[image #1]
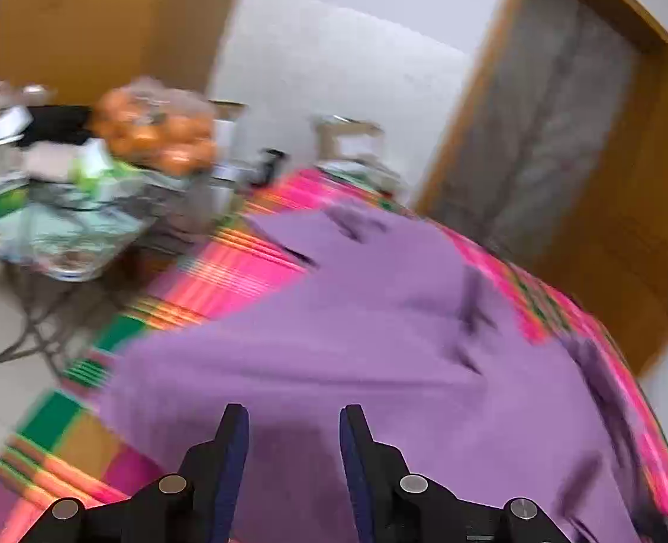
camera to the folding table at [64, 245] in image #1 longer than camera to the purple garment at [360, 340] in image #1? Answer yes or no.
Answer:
yes
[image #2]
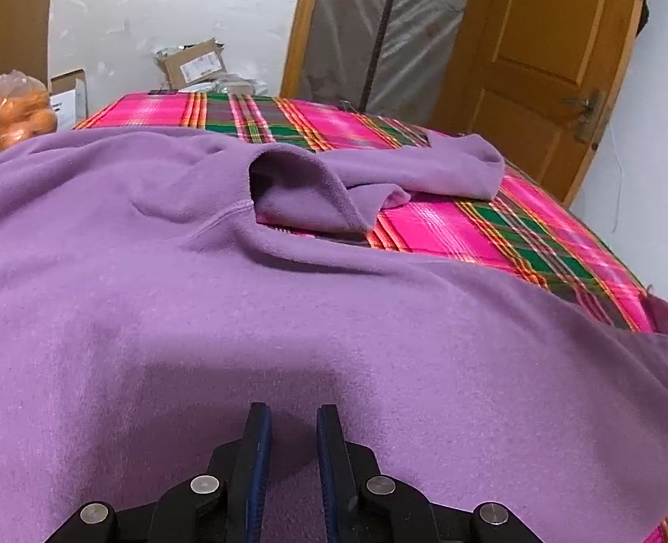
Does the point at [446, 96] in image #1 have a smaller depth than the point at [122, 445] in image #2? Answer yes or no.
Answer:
no
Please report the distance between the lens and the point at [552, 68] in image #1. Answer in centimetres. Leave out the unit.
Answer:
134.7
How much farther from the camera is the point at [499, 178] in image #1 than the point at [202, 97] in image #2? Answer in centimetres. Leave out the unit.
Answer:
113.2
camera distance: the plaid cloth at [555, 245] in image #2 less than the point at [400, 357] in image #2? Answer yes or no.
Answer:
no
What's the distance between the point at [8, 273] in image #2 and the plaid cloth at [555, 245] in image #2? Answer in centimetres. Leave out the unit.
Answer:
47.9
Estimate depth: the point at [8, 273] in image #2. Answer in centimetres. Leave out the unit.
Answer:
13.2
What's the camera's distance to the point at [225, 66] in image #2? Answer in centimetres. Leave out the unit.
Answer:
118.7
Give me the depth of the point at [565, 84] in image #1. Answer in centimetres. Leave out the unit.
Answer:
137.3
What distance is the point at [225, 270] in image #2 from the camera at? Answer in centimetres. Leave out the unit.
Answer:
17.8
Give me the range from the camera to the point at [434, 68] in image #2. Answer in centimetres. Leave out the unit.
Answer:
164.6
